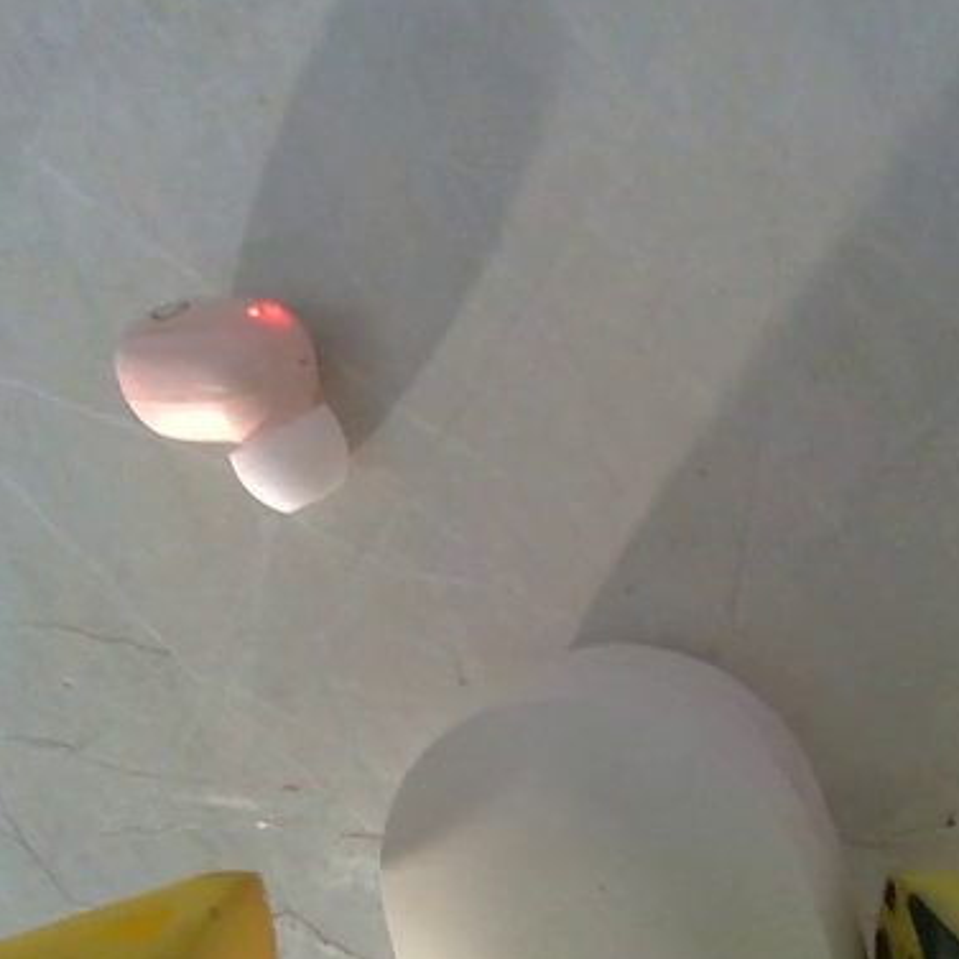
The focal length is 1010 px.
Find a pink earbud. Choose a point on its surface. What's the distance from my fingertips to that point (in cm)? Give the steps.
Where the fingertips would meet: pixel (572, 924), depth ≈ 9.3 cm
Pink earbud: pixel (207, 371), depth ≈ 10.2 cm
Ahead = object depth − fingertip depth = 10.2 − 9.3 = 0.9 cm
Right of the fingertips ≈ -3.7 cm
Down from the fingertips ≈ -5.3 cm
Total distance = √(ahead² + right² + down²) = √(0.9² + (-3.7)² + (-5.3)²) = 6.5 cm
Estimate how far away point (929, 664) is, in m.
0.095
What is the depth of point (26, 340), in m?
0.125
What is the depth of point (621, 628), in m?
0.105
